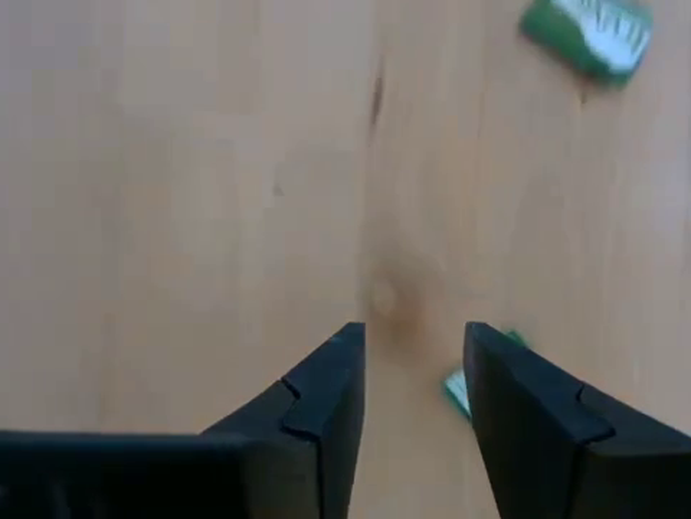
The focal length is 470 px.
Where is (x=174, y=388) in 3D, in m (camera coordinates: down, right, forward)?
(0.049, -0.064, 0.176)

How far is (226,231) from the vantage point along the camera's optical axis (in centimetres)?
18.0

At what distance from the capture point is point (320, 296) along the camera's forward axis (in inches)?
7.19

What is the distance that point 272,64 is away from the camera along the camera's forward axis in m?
0.18

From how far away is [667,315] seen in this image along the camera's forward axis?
0.20m

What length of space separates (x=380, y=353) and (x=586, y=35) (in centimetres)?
15.9

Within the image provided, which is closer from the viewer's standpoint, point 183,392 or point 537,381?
point 537,381

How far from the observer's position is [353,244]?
18.4 cm

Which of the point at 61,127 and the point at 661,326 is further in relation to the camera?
the point at 661,326

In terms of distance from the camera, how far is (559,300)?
0.632 ft

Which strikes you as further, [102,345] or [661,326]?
[661,326]

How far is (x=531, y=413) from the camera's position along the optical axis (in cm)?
6.9

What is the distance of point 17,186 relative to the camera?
0.17 m

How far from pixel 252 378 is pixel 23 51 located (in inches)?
5.82

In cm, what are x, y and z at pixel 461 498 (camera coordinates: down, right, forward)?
(9.7, 4.7, 18.7)

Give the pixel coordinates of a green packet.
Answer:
(462, 387)

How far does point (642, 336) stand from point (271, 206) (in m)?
0.17

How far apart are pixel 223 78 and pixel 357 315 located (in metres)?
0.10
